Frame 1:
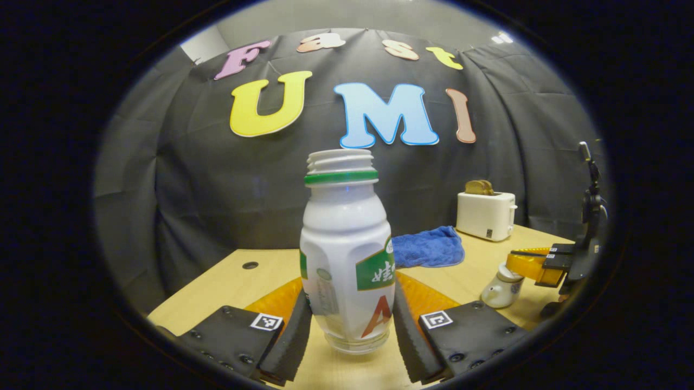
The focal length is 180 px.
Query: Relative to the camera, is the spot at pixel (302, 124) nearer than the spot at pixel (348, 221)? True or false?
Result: False.
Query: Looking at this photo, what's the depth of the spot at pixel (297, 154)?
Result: 22.5 inches.
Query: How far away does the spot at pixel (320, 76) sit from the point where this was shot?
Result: 21.5 inches.
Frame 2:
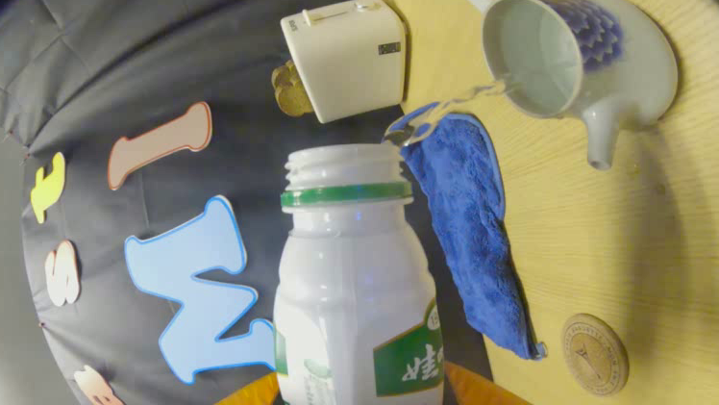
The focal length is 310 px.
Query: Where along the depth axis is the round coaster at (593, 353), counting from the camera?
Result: 7.5 inches.
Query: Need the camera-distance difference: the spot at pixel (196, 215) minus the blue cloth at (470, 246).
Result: 8.5 inches.
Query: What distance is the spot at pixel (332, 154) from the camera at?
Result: 3.4 inches.
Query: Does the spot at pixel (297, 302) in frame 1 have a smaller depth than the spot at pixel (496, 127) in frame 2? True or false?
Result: True.
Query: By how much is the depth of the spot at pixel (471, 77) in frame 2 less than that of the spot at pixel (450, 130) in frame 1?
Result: 11.6 inches.
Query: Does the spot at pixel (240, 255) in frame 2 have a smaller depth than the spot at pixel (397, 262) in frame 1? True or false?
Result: False.
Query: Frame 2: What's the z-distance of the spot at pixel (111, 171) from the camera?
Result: 26.2 inches.
